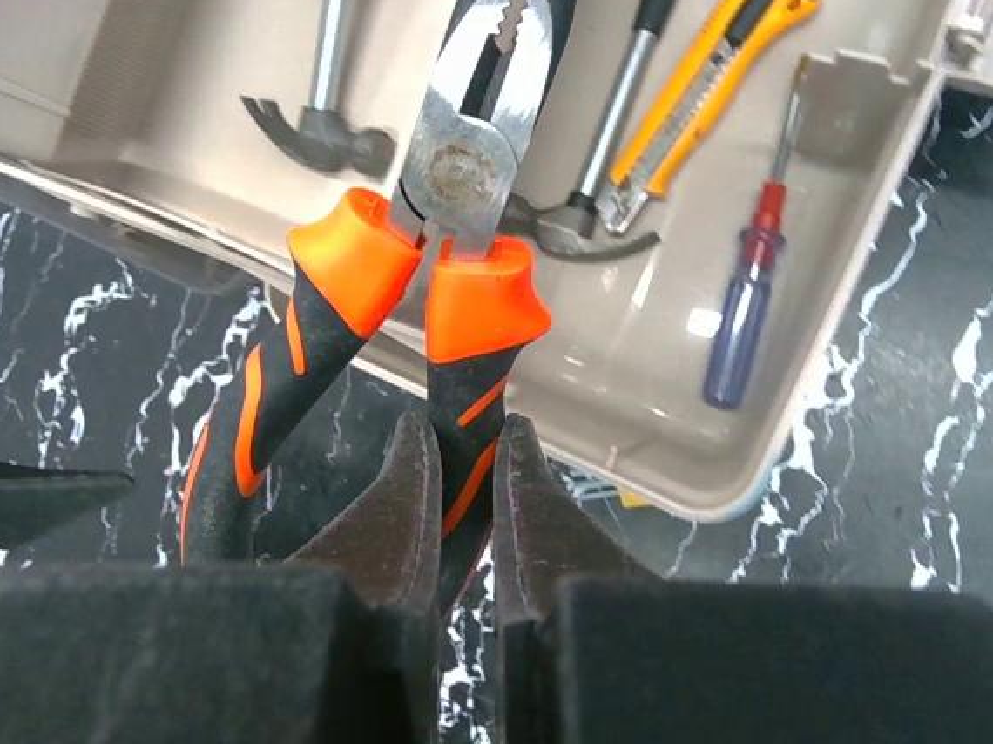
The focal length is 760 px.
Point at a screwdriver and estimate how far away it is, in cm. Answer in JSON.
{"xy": [748, 300], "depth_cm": 34.3}
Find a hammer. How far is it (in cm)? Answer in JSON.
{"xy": [326, 30], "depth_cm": 27.9}
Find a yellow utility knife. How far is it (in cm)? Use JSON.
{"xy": [708, 58], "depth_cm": 35.7}
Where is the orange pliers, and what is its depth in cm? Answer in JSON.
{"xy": [476, 169], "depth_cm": 11.0}
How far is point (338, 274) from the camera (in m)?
0.114
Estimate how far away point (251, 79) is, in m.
0.312
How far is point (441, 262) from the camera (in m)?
0.117
